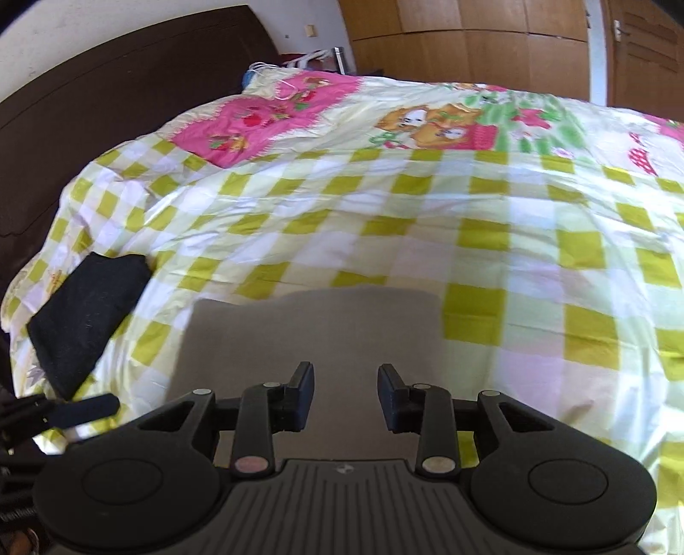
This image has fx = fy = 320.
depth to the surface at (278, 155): 24.3 in
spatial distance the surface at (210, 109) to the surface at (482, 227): 33.4 in
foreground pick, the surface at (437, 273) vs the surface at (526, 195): the surface at (437, 273)
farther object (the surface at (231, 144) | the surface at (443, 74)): the surface at (443, 74)
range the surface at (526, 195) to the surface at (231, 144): 27.7 in
